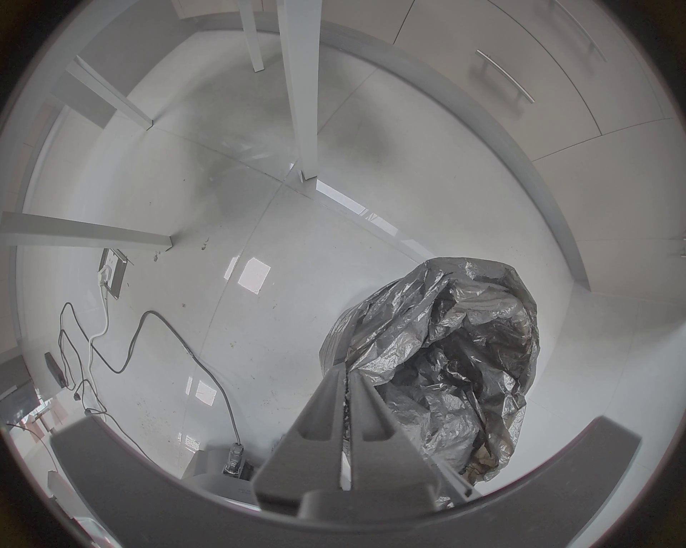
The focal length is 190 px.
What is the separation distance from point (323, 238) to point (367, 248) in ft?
0.289

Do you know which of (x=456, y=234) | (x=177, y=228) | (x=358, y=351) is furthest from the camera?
(x=456, y=234)

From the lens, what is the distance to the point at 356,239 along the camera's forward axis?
1.176 feet

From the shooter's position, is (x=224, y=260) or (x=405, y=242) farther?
(x=405, y=242)

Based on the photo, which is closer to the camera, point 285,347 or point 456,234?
point 285,347

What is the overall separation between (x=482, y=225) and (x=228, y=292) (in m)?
0.621

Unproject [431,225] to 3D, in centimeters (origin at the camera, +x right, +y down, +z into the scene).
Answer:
(19.7, -10.9, 38.3)

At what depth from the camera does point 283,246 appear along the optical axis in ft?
1.106

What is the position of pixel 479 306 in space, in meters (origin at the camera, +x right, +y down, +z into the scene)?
(0.084, 0.020, 0.097)

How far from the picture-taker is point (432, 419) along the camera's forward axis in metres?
0.140

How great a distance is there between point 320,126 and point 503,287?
0.432 m

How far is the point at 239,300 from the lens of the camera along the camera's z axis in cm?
33.0

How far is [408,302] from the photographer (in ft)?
0.314

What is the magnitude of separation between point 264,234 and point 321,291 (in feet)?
0.505

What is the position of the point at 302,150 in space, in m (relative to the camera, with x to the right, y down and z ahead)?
(-0.059, -0.180, 0.234)

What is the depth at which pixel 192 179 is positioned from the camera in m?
0.295

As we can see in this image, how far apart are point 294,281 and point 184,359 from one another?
1.066 ft

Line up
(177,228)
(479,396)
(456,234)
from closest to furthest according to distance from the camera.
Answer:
(479,396), (177,228), (456,234)

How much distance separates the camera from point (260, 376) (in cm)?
34.4

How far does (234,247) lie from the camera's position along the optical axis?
1.056ft

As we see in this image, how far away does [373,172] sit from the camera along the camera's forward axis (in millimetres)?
356

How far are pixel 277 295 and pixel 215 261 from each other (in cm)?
14.1

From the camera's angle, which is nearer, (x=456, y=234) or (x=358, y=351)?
(x=358, y=351)
